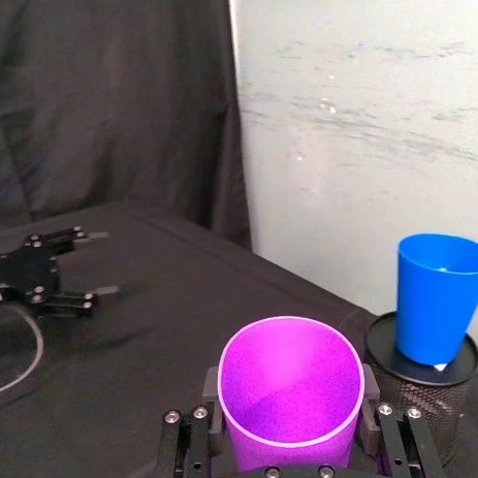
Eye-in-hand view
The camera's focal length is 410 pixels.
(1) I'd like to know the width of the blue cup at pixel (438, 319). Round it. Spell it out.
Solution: Five centimetres.
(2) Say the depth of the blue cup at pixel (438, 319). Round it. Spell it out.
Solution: Twenty-seven centimetres.
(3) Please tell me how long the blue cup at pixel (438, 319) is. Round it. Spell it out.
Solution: Ten centimetres.
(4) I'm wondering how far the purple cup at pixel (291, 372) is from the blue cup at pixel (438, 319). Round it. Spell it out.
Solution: Fourteen centimetres.
